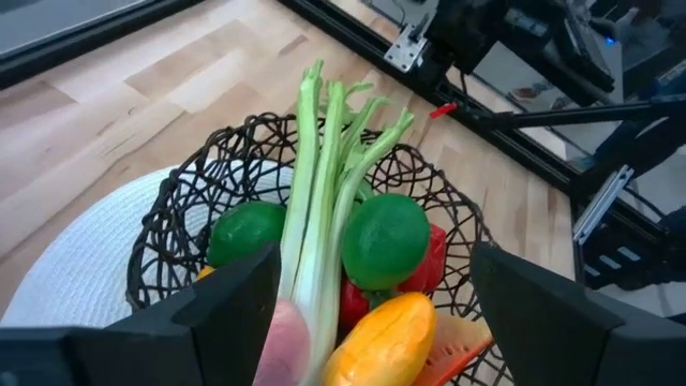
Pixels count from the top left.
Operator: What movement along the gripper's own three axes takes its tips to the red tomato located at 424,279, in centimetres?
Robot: right by 6.2, then down by 12.4, then forward by 17.7
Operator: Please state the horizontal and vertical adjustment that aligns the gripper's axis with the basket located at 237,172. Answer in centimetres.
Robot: left by 11.2, then down by 3.4
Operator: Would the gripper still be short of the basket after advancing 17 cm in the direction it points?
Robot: yes
